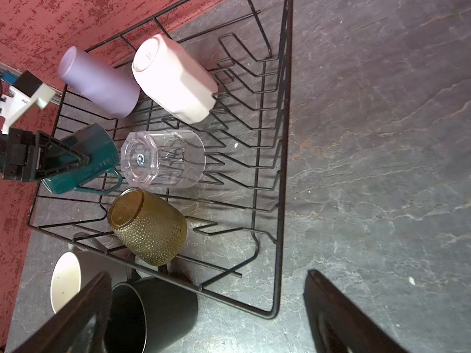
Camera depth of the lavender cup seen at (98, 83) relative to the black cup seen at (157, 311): farther.
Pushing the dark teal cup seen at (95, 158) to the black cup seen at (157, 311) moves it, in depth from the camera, closer
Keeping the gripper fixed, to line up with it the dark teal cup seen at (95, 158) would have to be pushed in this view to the right.
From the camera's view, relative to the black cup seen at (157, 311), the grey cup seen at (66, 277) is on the left.
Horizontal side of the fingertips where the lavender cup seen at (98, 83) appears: left
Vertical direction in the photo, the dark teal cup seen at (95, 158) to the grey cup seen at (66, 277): down.
